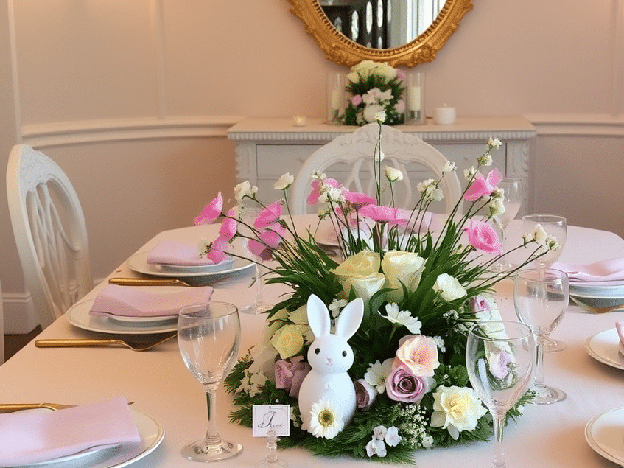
Question: How long would the gold fork @ (x=104, y=342) be if I held it up to a ruler? Use cm. A rough figure will do.
Answer: 20 cm.

Question: What's your best estimate of how long the white ceramic bunny figurine is? Use cm. A rough figure will do.
Answer: 16 cm.

Question: Who's closer to the camera, the gold fork @ (x=104, y=342) or the white ceramic bunny figurine?
Answer: The white ceramic bunny figurine.

Question: Checking: how far is the clear wine glass @ (x=499, y=393) from my camera right now? Use cm. A rough figure will do.
Answer: 167 cm.

